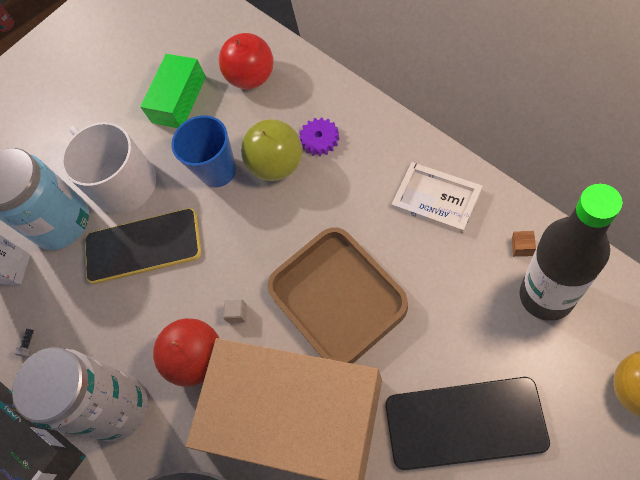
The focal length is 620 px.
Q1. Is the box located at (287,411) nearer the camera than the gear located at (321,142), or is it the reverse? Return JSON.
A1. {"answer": "box"}

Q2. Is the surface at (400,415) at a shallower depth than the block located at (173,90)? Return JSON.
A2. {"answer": true}

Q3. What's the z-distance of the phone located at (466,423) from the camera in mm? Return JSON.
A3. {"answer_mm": 643}

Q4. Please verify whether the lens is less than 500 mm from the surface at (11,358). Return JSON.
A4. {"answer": false}

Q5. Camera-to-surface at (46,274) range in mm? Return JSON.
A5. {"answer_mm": 798}

